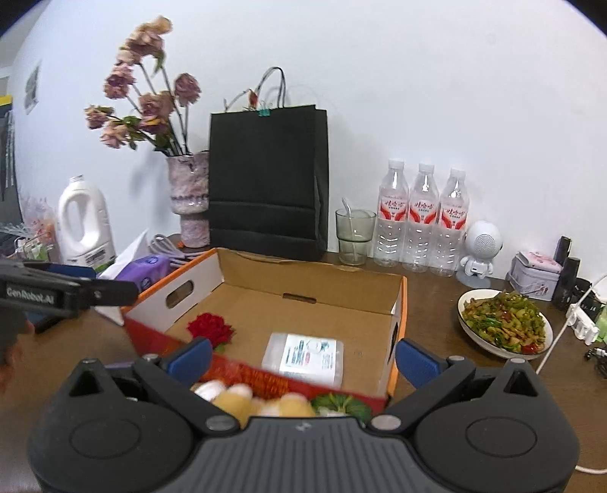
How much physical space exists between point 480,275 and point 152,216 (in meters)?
0.987

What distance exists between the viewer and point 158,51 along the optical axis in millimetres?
347

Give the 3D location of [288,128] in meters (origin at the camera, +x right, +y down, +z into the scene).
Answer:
(-0.032, -0.280, 0.492)

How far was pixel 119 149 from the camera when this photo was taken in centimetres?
81.0

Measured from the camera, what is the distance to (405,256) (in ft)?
1.925

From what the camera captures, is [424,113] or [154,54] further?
[424,113]

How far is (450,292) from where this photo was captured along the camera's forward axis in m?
0.500

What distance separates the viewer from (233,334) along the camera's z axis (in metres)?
0.388

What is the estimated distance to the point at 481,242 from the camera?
0.481 metres

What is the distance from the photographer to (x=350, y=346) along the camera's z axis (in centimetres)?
37.3

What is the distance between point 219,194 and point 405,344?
56.2cm

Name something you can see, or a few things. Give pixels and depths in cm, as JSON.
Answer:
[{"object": "flower", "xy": [209, 328], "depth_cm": 35.4}, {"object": "box", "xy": [315, 281], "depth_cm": 45.5}, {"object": "packet", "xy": [305, 358], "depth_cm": 28.9}]

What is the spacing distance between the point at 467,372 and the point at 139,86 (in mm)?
1050

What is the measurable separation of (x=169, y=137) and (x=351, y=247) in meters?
0.500

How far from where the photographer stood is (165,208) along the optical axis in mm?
832

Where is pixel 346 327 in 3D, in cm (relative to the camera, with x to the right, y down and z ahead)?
(6.2, 8.0, 40.9)

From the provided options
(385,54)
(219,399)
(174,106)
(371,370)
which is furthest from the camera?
(174,106)

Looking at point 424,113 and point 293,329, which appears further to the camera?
point 424,113
